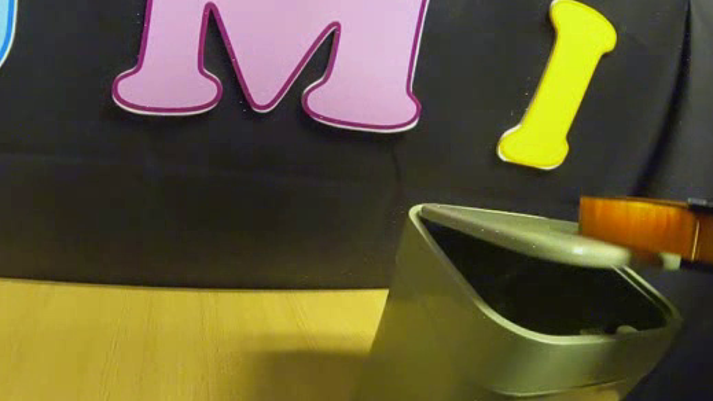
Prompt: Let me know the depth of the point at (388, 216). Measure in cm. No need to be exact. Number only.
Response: 61

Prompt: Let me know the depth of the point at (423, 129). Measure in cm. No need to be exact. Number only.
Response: 54

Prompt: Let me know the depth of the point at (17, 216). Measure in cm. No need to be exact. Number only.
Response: 42

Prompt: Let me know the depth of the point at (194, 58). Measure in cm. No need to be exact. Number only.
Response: 40

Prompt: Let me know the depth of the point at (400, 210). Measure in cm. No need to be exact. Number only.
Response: 61

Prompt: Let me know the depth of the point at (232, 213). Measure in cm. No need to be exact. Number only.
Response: 53

